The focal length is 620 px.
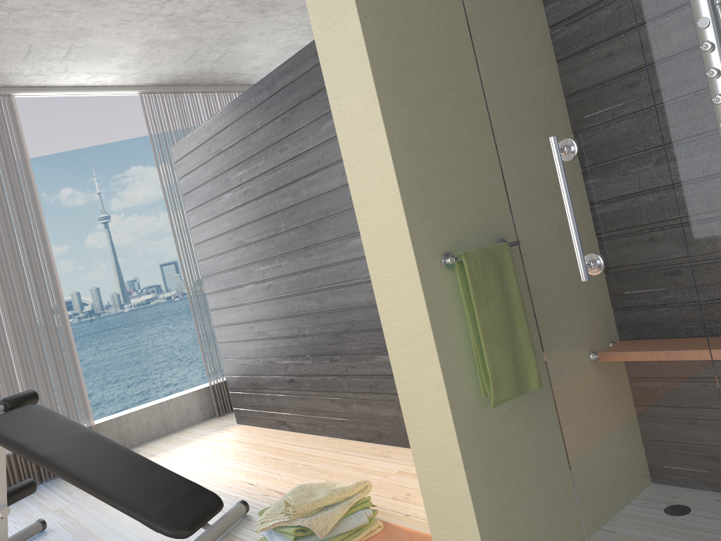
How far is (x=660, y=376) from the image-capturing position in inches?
48.1

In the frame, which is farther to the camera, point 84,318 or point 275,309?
point 84,318

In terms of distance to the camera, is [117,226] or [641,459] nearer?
[641,459]

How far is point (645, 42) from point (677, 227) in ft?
1.11

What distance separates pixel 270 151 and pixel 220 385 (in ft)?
7.64

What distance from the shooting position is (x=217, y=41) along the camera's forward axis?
450cm

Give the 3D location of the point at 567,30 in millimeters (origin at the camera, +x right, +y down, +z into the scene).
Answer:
(407, -473, 1231)

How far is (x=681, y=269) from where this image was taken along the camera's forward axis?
3.78ft

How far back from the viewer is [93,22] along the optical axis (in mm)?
3779

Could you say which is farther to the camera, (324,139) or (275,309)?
(275,309)

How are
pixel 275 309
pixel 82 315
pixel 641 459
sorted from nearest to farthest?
pixel 641 459, pixel 275 309, pixel 82 315

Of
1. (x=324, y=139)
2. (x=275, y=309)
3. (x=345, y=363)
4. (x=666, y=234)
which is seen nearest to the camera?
(x=666, y=234)

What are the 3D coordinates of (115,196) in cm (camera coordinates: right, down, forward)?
(-1275, -383, 3254)

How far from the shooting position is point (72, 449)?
279 centimetres

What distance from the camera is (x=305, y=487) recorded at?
2.50 meters

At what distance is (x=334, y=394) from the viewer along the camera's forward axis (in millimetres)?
3641

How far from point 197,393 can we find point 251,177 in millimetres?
2118

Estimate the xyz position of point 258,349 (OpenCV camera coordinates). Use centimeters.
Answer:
(-70, 54, 425)

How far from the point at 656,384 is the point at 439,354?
564 millimetres

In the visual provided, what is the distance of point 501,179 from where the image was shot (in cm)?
191

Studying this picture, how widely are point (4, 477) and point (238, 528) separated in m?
1.24

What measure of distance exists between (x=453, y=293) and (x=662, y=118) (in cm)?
74

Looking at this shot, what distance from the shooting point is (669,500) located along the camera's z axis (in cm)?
126
